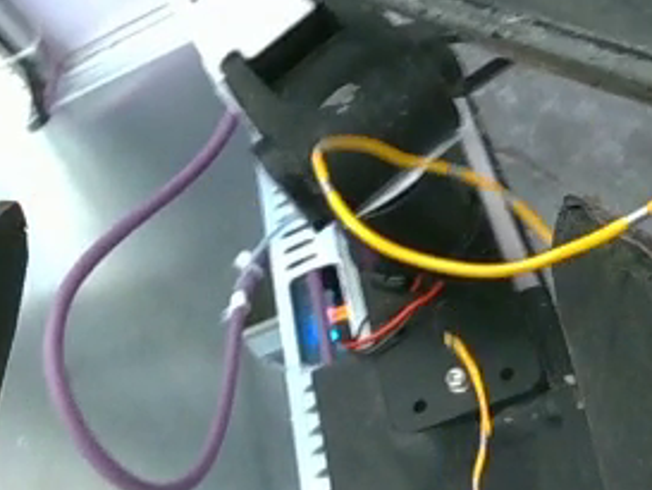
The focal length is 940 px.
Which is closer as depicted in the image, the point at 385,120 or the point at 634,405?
the point at 634,405

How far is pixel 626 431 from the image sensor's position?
0.410 ft

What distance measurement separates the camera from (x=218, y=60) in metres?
0.366

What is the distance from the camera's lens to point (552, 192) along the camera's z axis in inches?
17.98

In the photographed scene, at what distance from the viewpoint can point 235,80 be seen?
0.357 metres

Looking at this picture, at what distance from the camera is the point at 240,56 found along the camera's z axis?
0.360 metres

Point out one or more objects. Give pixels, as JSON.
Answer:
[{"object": "yellow strand", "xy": [495, 268]}]

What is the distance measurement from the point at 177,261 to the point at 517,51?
17.63 inches

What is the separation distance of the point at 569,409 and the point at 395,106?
145 mm

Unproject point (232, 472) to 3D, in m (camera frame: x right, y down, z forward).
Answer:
(-0.043, 0.103, 0.447)

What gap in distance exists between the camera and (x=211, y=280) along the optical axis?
1.715ft

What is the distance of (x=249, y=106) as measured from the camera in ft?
1.160

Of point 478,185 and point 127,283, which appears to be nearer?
point 478,185

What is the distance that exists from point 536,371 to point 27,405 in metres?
0.287

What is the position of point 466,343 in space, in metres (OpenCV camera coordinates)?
(0.061, 0.042, 0.421)

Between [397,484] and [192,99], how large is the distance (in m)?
0.319

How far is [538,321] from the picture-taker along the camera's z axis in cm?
42.0

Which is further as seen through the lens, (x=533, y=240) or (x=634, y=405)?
(x=533, y=240)
